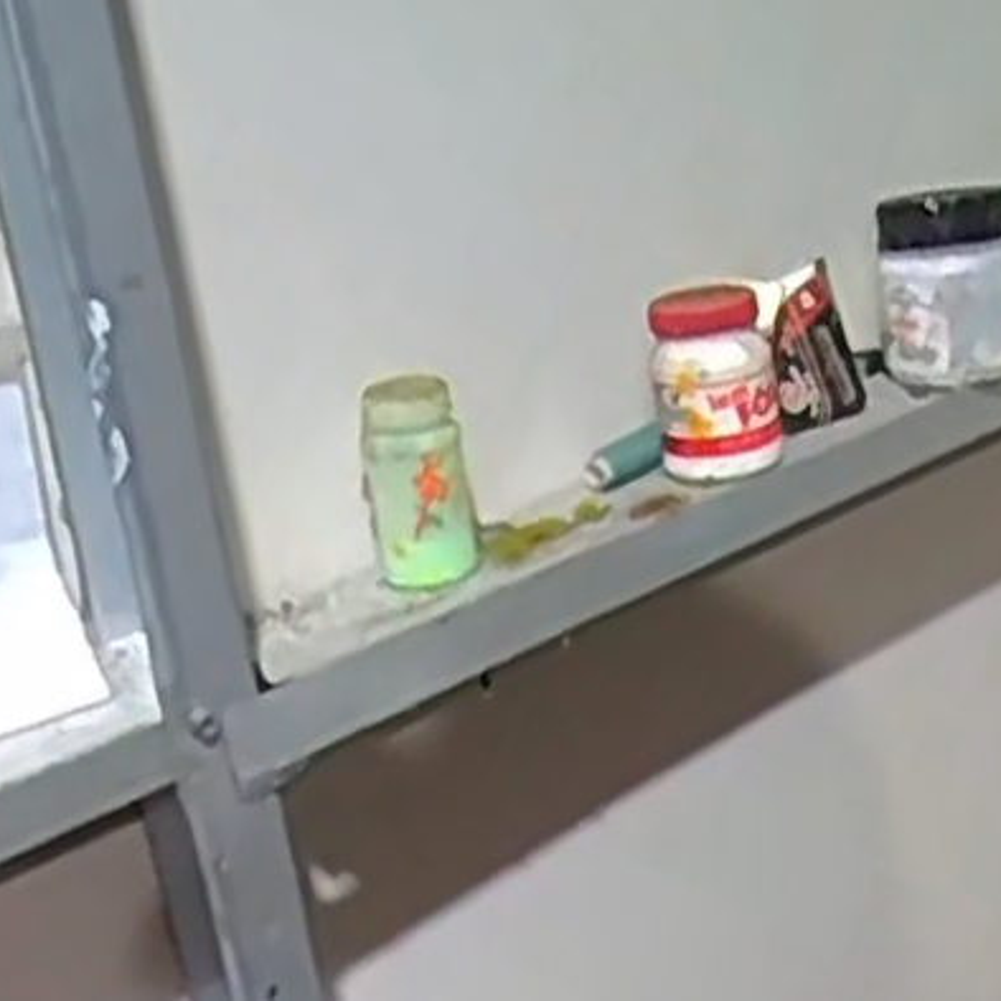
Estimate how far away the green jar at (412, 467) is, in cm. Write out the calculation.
Opposite edges: (395, 375), (437, 588)
True size ≈ 9.6 cm
Apparent size = √((437 - 395)² + (588 - 375)²) = 217 px
Focal length ≈ 1820 px
Distance = focal length × true size / apparent size = 1820 × 9.6 / 217 = 80.5 cm
